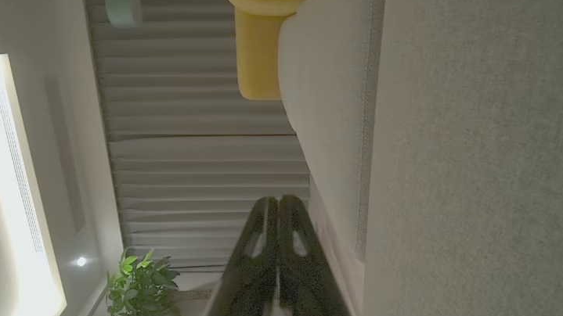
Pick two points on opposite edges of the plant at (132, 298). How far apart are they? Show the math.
True size: about 56.9 cm
Edges: (109, 299), (171, 297)
Size in the image = sqrt((171 - 109)^2 + (299 - 297)^2) = 62 px
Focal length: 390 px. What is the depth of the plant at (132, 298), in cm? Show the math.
Depth = focal length * true size / size in the image = 390 * 56.9 / 62 = 357.9 cm
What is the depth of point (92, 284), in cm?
407.7
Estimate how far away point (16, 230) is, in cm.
289.1
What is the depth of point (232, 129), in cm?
397.1
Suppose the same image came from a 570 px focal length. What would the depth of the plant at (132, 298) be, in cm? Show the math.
Depth = focal length * true size / size in the image = 570 * 56.9 / 62 = 523.1 cm
